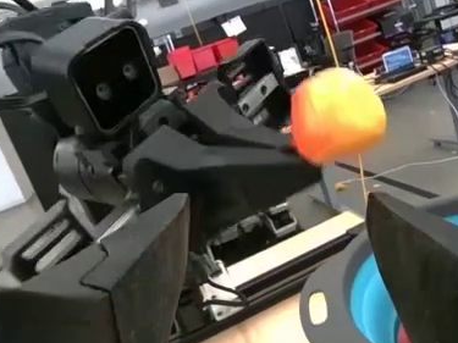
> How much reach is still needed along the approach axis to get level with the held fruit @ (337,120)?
The held fruit @ (337,120): 0.021m.
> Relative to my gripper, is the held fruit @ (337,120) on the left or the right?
That's right.
